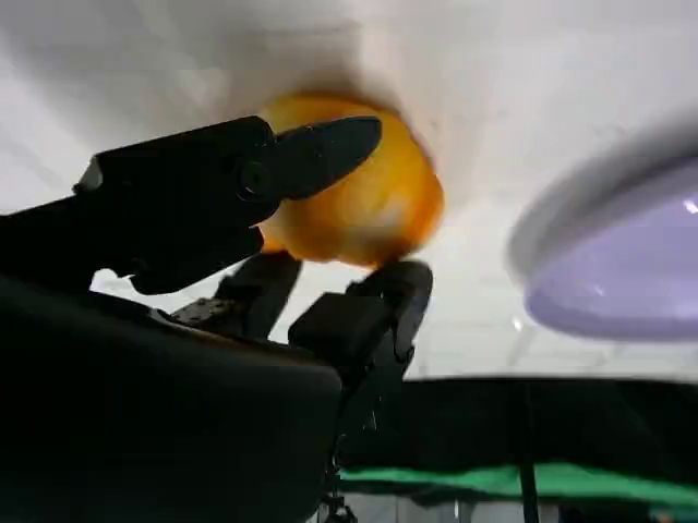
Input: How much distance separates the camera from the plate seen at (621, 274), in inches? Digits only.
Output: 9.8
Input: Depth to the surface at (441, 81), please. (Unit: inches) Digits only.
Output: 5.6
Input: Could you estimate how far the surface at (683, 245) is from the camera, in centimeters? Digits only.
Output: 21.9
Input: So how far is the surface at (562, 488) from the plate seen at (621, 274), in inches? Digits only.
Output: 32.1
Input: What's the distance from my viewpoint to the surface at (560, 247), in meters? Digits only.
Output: 0.189
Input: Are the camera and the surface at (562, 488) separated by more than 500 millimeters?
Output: Yes.
